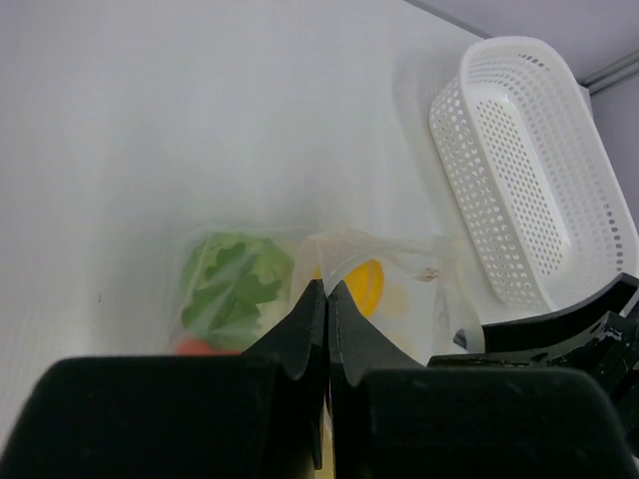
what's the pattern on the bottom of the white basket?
a grid of small holes
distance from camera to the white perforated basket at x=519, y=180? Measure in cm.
56.3
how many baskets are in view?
there's just one basket.
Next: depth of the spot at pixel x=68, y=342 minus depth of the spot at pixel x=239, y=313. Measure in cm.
-5.3
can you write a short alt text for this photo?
a black gripper reaches over a clear plastic bag with colorful printing on a white table, with a container off to the side.
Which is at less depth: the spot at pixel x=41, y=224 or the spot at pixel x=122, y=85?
spot at pixel x=41, y=224
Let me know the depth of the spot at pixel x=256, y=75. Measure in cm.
40.5
